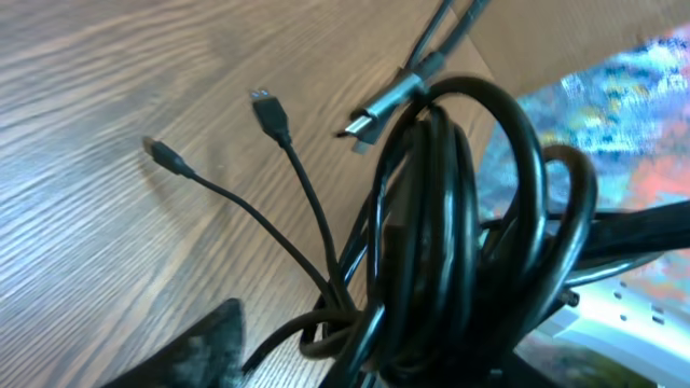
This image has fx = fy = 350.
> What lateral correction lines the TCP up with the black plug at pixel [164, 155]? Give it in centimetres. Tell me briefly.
About 14.2 cm to the left, I think.
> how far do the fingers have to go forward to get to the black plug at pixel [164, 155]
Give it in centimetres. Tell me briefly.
The black plug at pixel [164, 155]: 18.7 cm.
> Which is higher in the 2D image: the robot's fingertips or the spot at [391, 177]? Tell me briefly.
In the 2D image, the spot at [391, 177] appears higher than the robot's fingertips.
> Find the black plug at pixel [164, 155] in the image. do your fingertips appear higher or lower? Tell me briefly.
The fingertips are lower in the image.
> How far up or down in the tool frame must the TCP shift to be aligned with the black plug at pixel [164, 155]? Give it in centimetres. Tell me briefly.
The gripper should go 2.1 cm down.
